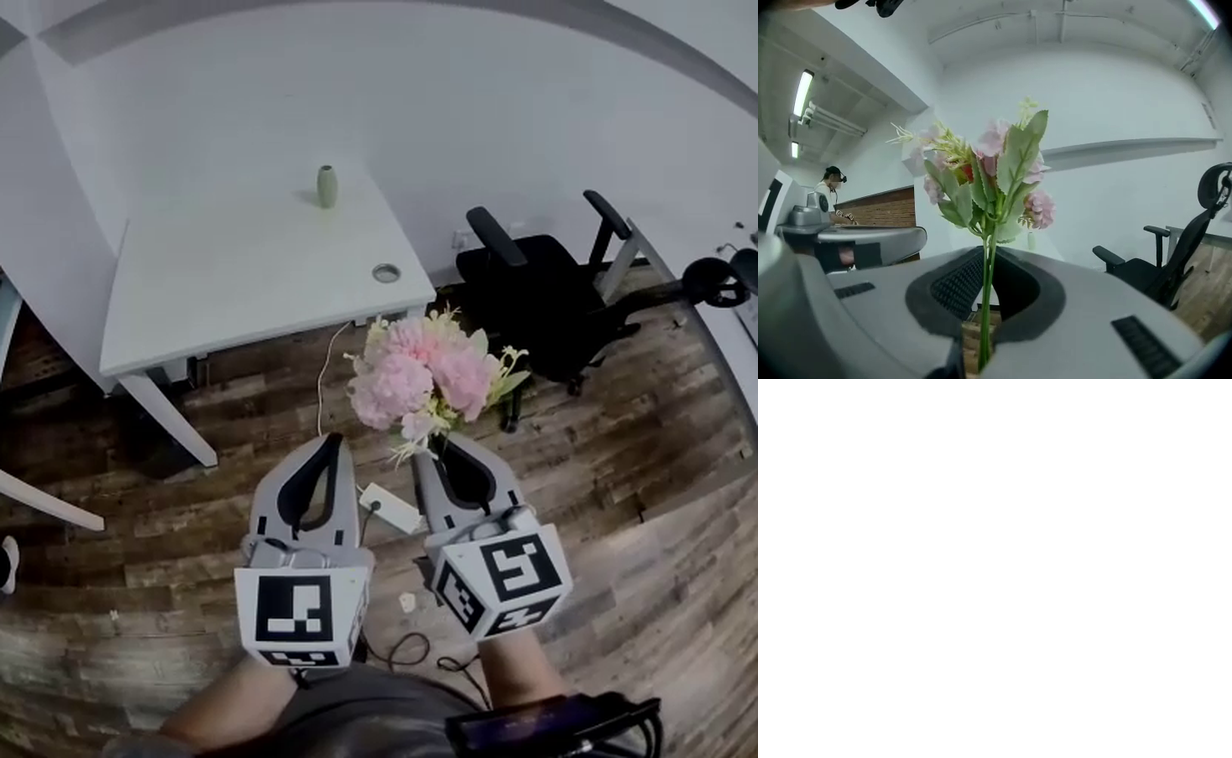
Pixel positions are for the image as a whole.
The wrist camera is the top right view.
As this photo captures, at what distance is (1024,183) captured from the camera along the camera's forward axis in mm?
104

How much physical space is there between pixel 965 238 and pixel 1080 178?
106.0 cm

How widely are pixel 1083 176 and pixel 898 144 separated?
2075mm

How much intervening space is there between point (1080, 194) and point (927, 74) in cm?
189.2

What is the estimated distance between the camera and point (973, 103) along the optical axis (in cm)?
111.8

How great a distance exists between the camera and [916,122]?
1.023 m

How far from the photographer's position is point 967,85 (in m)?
1.158

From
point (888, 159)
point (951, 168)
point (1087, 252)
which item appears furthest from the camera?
point (888, 159)

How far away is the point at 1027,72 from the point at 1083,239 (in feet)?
5.492

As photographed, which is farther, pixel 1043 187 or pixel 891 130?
pixel 891 130

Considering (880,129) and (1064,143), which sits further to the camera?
(880,129)

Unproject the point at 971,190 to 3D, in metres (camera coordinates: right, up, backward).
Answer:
(-0.018, 0.000, -0.099)

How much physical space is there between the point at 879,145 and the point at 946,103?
1.253 m

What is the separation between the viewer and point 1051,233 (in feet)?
3.158

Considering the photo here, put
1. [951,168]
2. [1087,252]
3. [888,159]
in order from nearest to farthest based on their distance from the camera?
[951,168]
[1087,252]
[888,159]

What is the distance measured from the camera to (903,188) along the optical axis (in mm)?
1334

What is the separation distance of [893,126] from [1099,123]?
241.1 centimetres

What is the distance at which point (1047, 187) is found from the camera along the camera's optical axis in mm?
1004

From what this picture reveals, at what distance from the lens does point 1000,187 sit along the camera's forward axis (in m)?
0.098

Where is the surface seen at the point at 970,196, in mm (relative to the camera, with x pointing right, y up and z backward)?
(-19, -5, -98)

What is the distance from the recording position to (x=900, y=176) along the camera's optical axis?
1276 mm

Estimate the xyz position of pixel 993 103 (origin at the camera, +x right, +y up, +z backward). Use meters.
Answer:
(-0.010, 0.825, -1.074)

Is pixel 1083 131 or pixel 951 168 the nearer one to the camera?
pixel 951 168
